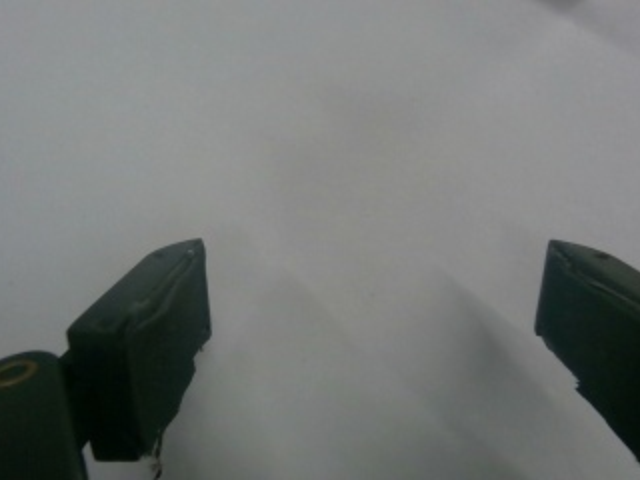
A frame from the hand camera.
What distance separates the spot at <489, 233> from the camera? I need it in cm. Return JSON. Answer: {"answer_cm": 13.1}
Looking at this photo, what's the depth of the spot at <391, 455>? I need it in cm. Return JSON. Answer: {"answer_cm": 10.7}
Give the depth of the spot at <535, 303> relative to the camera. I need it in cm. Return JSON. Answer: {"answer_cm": 12.3}
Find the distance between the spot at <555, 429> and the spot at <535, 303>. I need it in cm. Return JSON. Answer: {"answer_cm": 3.4}
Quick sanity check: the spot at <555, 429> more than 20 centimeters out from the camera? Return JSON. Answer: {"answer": false}
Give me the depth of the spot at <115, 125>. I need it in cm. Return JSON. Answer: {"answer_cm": 14.4}
